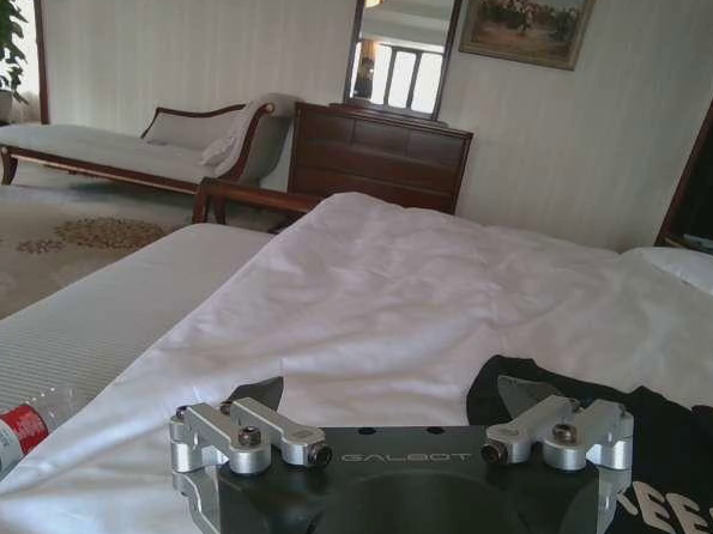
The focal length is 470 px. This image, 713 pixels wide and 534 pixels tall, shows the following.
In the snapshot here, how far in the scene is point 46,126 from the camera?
3.415 meters

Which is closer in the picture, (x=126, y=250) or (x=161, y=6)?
(x=126, y=250)

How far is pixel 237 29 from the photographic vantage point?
3416 millimetres

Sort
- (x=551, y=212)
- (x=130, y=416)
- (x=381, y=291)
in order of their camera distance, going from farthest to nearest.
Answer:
(x=551, y=212) → (x=381, y=291) → (x=130, y=416)

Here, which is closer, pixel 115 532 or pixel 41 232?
pixel 115 532

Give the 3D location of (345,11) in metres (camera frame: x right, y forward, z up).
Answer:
(-0.074, 3.287, 1.765)

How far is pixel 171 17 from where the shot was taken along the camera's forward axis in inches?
135.79

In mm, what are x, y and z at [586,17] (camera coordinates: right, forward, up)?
(1517, 3097, 1647)

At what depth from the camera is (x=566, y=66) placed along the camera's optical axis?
320.3cm

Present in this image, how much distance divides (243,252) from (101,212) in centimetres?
201.0

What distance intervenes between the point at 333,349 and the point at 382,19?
3.166m

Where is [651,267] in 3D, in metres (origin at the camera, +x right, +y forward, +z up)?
(0.930, 1.462, -0.002)

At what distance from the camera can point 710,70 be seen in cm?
310.0

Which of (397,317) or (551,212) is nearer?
(397,317)

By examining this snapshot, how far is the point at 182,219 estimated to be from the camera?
10.385 feet

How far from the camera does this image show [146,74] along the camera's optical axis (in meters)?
3.597

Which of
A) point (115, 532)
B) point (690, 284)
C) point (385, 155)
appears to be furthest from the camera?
point (385, 155)

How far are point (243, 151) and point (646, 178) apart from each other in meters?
2.814

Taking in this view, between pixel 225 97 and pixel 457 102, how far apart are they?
1708mm

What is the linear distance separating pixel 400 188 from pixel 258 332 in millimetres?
2597

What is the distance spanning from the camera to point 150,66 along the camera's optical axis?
357.1 centimetres

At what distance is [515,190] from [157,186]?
8.205ft

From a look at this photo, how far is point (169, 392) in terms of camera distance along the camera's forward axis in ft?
1.596
